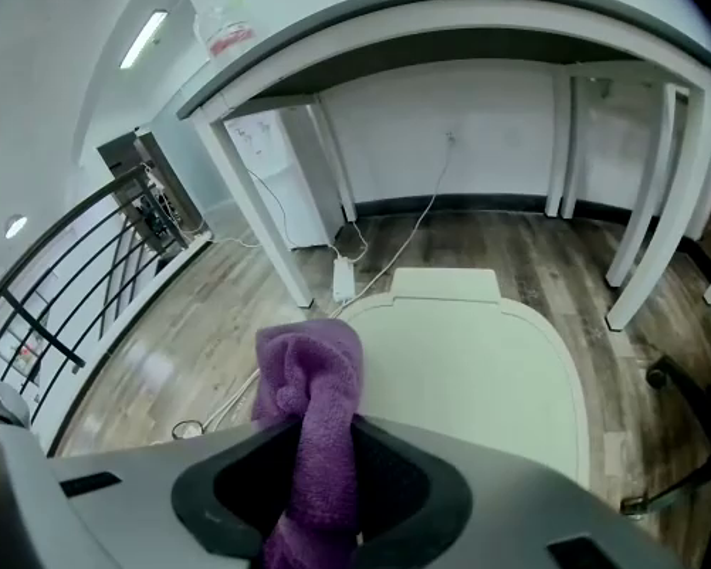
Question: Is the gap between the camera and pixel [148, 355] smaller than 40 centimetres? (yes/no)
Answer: no

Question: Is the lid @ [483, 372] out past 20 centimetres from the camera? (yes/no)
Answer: no

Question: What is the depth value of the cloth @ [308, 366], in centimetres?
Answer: 10.6 centimetres, roughly.

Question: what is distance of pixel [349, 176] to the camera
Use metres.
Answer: The depth is 1.184 metres.

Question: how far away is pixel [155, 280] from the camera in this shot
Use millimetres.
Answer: Its depth is about 1498 millimetres.

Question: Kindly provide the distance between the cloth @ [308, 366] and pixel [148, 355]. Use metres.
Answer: It comes to 1.414 metres.

